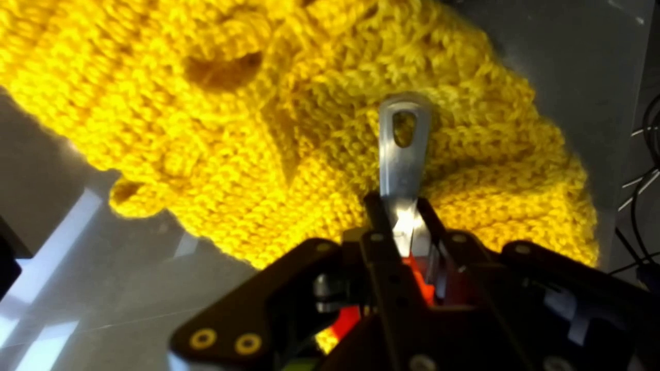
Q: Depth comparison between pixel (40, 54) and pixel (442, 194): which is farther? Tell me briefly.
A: Pixel (442, 194), I'd say.
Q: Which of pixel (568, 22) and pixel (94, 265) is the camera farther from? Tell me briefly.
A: Pixel (94, 265) is deeper.
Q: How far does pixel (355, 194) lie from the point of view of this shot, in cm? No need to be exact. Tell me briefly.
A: About 16 centimeters from the camera.
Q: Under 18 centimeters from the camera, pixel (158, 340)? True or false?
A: False
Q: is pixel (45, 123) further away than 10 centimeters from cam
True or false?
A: True
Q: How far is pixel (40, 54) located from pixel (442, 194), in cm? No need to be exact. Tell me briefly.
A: 16 centimeters or so.
